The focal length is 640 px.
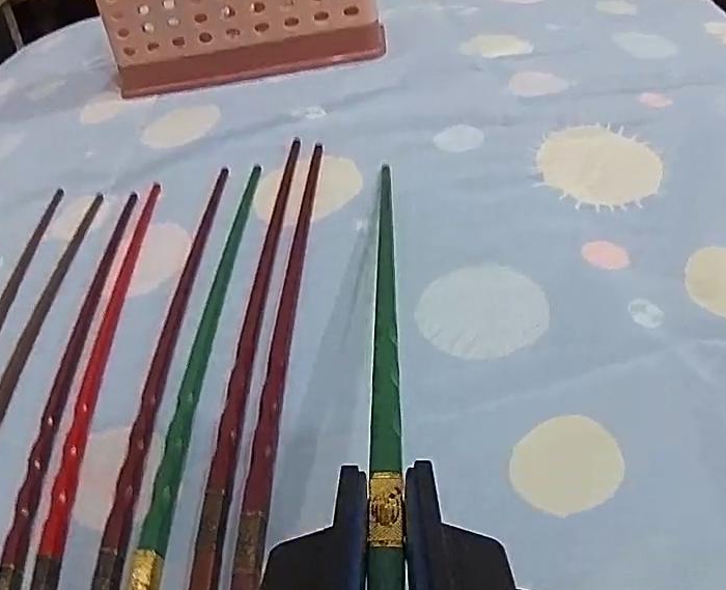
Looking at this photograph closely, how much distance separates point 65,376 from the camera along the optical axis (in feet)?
0.764

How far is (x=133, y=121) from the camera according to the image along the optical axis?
1.254 ft

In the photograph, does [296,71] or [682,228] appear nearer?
[682,228]

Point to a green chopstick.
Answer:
(381, 317)

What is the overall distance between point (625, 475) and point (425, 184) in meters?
0.161

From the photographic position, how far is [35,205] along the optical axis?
1.089 feet

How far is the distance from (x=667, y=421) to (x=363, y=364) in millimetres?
104

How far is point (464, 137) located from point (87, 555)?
25.1cm

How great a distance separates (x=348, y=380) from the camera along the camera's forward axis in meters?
0.217

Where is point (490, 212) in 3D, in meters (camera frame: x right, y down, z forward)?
(0.054, -0.036, 0.270)

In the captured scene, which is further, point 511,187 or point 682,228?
point 511,187

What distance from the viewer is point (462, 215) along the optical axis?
0.271 m

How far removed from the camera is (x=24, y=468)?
207 mm

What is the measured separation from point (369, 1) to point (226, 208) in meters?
0.180

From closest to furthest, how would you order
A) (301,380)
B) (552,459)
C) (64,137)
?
1. (552,459)
2. (301,380)
3. (64,137)

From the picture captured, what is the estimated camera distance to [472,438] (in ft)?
0.638

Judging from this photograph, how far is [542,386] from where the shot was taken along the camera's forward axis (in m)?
0.204

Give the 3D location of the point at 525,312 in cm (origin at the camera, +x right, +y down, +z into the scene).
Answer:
(5.9, 0.6, 22.8)
